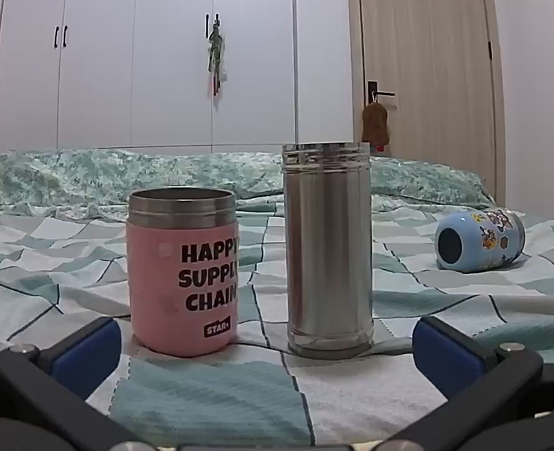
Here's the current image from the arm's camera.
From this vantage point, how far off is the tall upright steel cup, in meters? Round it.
about 0.3 meters
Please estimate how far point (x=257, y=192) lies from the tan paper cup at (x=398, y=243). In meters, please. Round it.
not in view
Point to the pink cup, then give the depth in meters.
(x=184, y=270), 0.3 meters
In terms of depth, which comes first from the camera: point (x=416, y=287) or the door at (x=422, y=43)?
point (x=416, y=287)
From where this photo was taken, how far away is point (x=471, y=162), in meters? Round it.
about 2.4 meters
